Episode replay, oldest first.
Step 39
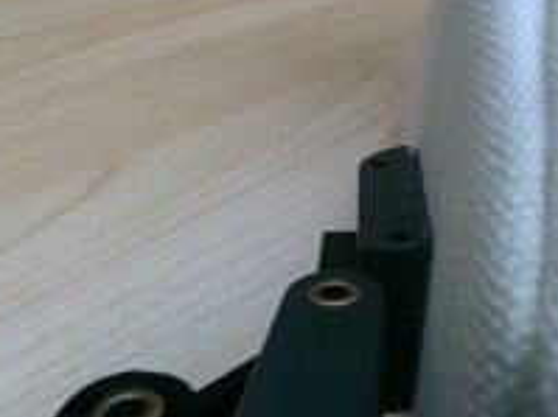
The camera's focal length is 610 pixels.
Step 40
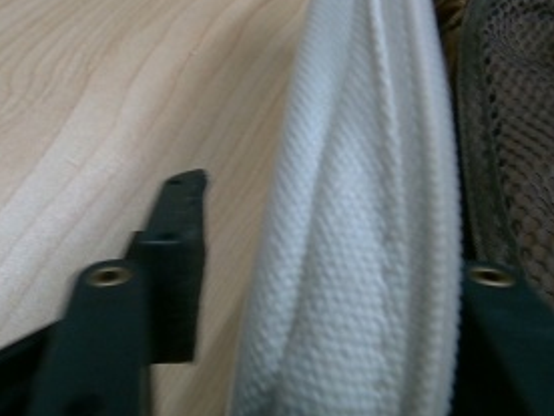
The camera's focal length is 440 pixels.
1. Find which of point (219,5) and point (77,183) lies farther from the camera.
point (219,5)
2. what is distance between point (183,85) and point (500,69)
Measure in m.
0.120
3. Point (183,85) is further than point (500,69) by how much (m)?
0.031
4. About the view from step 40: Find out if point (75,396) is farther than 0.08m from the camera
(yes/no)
No.
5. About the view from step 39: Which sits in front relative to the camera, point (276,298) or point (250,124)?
point (276,298)
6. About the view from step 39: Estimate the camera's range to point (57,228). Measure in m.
0.191
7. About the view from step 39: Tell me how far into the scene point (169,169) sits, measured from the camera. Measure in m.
0.208
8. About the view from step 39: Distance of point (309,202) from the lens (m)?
0.206
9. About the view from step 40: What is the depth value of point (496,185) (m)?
0.129
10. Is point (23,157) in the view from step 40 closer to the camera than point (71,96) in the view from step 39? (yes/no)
Yes.
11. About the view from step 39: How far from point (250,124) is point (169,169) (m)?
0.034
